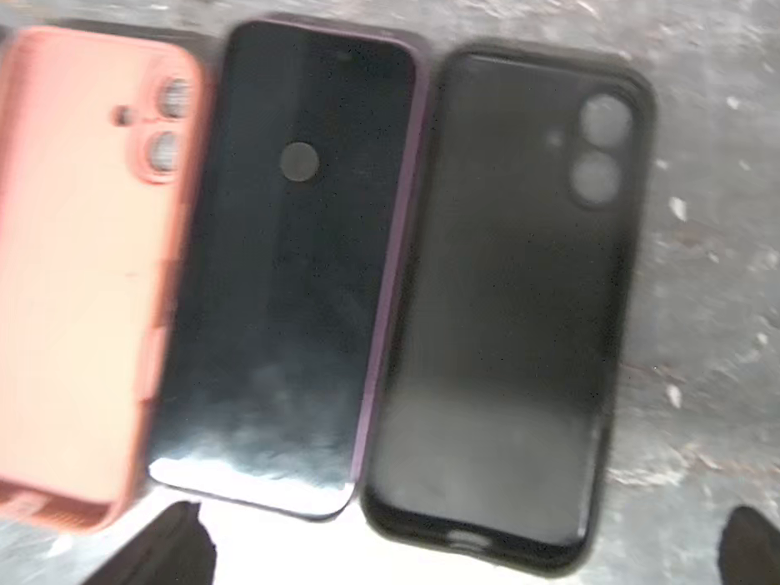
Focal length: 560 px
What gripper opening do I need for the rubbery black case at (512, 307)? Use inches.

2.9in.

